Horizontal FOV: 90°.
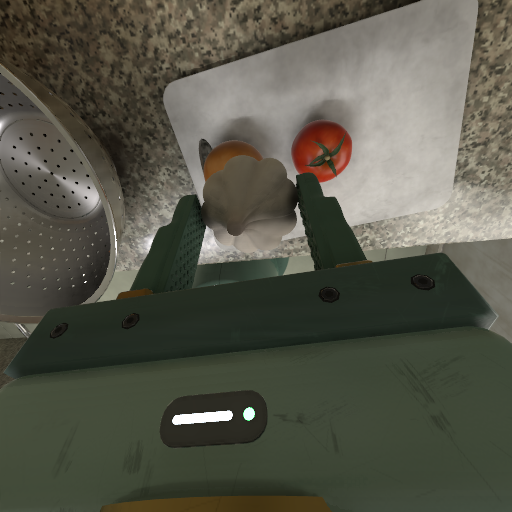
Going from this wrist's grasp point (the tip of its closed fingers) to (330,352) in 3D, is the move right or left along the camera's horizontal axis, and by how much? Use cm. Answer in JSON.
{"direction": "right", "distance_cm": 1.9}

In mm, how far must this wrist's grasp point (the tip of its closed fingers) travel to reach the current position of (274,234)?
28

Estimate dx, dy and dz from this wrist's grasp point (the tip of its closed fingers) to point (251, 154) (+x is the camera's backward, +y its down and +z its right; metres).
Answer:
(-0.087, -0.061, 0.000)

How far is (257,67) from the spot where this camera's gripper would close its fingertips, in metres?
0.162

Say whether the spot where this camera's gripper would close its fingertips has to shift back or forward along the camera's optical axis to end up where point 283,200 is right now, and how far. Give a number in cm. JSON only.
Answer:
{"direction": "back", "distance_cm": 2.0}

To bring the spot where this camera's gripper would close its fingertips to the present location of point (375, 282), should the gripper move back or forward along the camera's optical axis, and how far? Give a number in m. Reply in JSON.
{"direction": "back", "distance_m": 0.089}

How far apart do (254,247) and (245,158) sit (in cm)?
4.8

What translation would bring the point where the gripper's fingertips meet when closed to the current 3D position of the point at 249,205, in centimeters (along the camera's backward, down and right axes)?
(2.4, 0.8, 0.1)

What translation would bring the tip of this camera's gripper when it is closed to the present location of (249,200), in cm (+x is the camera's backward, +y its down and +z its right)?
(2.4, 0.6, 0.1)

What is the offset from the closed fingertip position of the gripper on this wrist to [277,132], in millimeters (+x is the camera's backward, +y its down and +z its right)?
(-111, -92, 26)

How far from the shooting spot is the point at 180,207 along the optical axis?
0.444ft

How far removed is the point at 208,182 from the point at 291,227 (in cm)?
5.0

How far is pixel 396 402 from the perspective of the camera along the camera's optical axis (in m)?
0.041

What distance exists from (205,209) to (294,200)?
4.8cm

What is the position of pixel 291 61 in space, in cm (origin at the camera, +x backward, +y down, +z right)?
(-23.0, -17.4, 3.2)

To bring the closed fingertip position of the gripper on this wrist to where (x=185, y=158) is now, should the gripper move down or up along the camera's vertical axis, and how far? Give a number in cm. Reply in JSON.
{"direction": "up", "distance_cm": 7.2}

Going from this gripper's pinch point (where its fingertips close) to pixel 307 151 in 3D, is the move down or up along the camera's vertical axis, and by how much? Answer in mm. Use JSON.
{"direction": "up", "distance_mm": 61}

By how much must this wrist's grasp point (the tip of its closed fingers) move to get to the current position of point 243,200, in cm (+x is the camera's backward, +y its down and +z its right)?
(2.3, 0.5, -0.2)

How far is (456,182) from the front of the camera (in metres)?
0.291

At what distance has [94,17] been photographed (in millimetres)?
227
